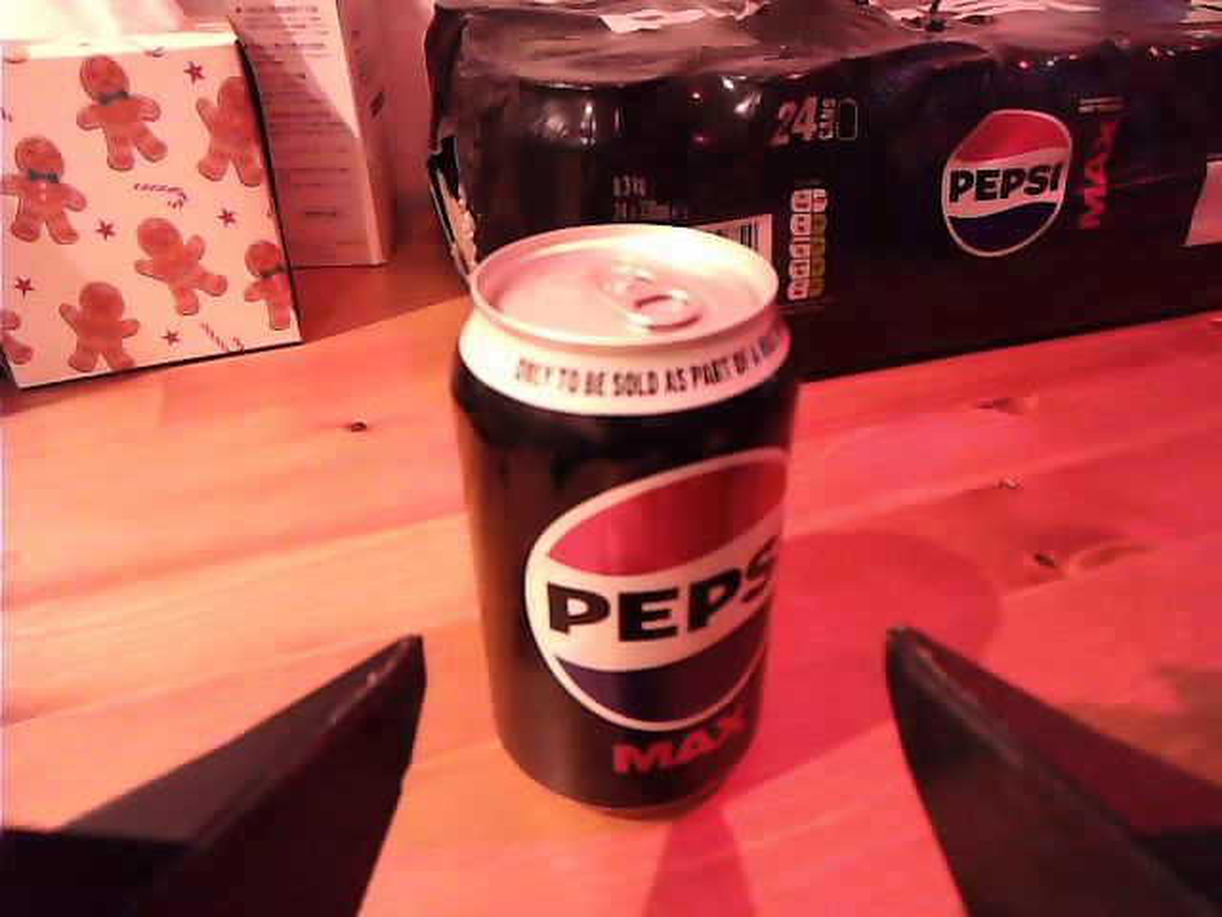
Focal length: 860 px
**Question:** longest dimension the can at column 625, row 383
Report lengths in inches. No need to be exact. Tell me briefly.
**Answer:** Probably 5 inches.

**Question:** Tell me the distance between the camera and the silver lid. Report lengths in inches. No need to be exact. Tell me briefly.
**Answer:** I'd say 6 inches.

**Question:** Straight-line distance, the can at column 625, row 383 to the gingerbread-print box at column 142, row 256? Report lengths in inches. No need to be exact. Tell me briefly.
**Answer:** The distance is about 12 inches.

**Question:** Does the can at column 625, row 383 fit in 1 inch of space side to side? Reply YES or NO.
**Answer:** NO.

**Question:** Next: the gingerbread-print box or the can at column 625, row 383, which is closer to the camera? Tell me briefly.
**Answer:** Going with the can.

